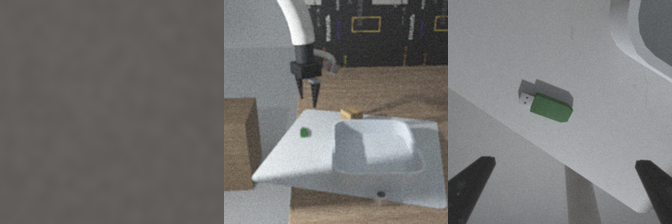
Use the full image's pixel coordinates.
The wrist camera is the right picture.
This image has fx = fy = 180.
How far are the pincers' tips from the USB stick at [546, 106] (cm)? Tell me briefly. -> Distance from the claw tips to the USB stick at [546, 106] is estimated at 8.0 centimeters.
